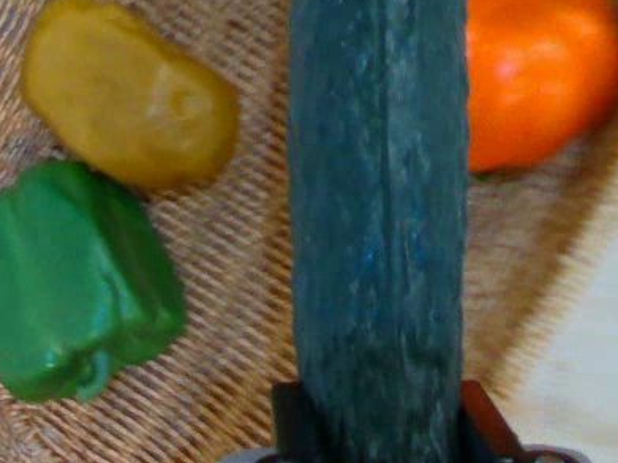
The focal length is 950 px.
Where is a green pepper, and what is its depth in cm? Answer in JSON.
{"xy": [78, 294], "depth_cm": 33.2}
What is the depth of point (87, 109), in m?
0.352
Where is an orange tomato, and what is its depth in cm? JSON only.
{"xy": [544, 35], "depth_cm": 28.8}
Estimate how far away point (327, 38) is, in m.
0.159
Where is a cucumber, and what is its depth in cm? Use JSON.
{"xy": [380, 89], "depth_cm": 15.3}
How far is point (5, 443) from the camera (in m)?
0.403
